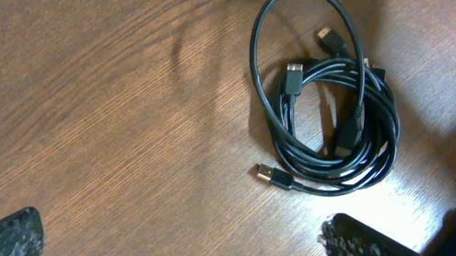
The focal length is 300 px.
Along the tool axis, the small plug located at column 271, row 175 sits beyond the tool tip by 15.0 centimetres.
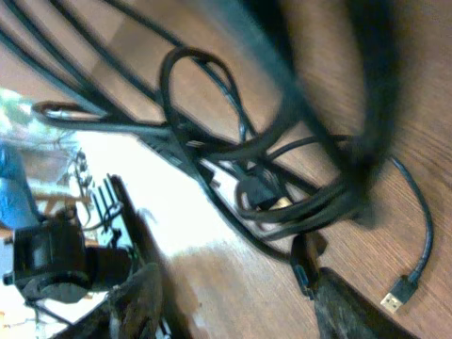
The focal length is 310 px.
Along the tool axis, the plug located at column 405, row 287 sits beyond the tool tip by 12.1 centimetres.
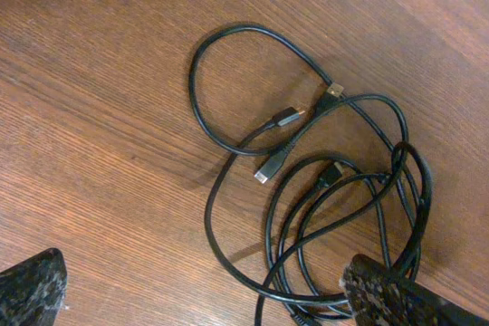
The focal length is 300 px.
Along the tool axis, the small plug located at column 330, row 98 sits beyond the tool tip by 22.1 centimetres.
